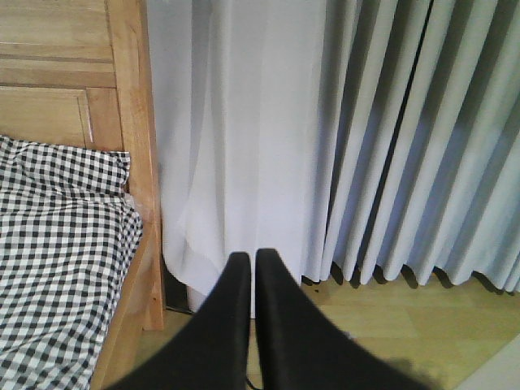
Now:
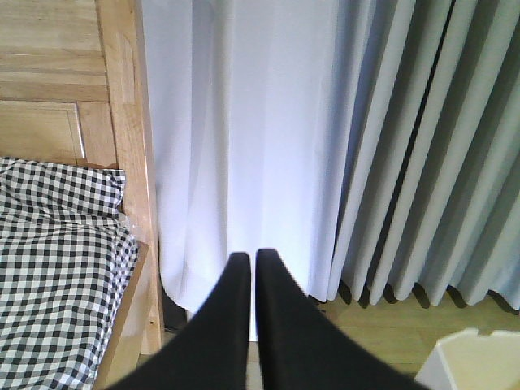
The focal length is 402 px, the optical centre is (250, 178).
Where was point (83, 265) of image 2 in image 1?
[94, 235]
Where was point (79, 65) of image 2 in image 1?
[88, 54]
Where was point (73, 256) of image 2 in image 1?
[84, 227]
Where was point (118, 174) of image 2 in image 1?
[123, 156]
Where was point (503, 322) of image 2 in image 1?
[487, 302]
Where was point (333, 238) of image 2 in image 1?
[325, 220]
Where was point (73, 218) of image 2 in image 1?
[83, 195]
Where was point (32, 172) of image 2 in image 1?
[45, 153]
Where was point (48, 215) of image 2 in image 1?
[60, 193]
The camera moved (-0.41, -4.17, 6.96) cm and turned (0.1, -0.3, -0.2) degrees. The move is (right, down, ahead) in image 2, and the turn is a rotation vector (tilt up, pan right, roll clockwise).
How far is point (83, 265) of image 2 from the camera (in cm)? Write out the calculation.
Match in image 1: (94, 235)
Lens distortion: small
Without the rotation = (94, 235) rotated by (-0.1, 0.3, 0.2) degrees = (96, 235)
Shift in y = 235 - 265 = -30 px
Pixels from centre = 235 - 178 = 57 px
Depth = (focal length * move down - pixels from centre * move ahead) / shift = (402 * (-4.17) - 57 * 6.96) / (-30) = (-1676.34 - 396.72) / (-30) = -2073.06 / (-30) = 69.1 cm
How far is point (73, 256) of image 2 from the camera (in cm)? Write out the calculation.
Match in image 1: (84, 227)
Lens distortion: small
Without the rotation = (84, 227) rotated by (-0.1, 0.3, 0.2) degrees = (86, 227)
Shift in y = 227 - 256 = -29 px
Pixels from centre = 227 - 178 = 49 px
Depth = (focal length * move down - pixels from centre * move ahead) / shift = (402 * (-4.17) - 49 * 6.96) / (-29) = (-1676.34 - 341.04) / (-29) = -2017.38 / (-29) = 69.6 cm
